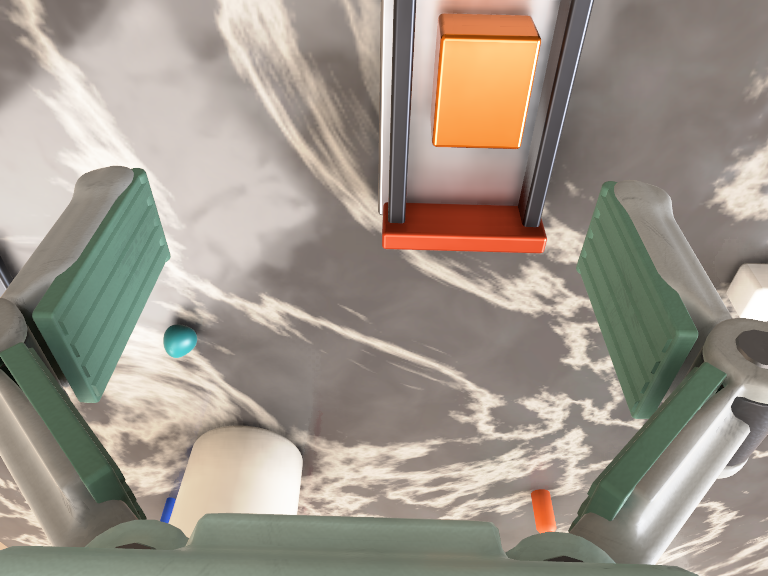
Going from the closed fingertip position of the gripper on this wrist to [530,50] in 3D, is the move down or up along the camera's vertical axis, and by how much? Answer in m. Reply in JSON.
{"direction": "up", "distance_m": 0.069}

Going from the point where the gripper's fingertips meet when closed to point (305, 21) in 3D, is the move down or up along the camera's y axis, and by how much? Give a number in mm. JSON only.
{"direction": "up", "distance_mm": 93}

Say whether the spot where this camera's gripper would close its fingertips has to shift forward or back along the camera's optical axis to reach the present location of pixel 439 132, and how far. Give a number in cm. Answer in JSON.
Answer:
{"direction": "forward", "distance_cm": 10.1}

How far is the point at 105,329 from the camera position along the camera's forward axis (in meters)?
0.111

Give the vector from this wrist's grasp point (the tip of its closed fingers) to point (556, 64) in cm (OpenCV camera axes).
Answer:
(6.7, -6.8, 9.0)

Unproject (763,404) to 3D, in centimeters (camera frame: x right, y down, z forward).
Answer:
(5.7, 1.7, 8.9)

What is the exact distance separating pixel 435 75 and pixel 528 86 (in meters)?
0.036

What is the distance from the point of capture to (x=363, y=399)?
0.421 m

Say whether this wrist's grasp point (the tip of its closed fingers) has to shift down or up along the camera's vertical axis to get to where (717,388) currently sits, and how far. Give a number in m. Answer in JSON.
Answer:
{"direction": "down", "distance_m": 0.031}

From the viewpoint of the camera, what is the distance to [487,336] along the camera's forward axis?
0.374 m

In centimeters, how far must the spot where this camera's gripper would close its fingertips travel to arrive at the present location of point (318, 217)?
18.2

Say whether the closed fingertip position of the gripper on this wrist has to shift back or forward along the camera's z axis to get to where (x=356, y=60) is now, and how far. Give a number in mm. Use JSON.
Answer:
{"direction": "forward", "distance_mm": 121}

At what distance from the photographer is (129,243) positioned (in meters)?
0.120

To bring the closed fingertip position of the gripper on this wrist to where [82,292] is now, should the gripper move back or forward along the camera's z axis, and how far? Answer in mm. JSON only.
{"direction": "back", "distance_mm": 33}

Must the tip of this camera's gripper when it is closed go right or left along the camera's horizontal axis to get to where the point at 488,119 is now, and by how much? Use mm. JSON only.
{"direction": "right", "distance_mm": 43}

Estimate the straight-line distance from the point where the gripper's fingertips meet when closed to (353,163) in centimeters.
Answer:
16.2

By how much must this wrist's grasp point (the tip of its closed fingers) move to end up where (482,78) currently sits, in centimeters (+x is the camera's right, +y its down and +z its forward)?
(3.9, -6.1, 8.6)

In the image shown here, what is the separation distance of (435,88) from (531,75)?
0.036 meters

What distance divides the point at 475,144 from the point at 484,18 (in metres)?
0.046

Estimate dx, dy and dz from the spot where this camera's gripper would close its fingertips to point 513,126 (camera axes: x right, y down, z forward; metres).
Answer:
(0.053, -0.047, 0.099)
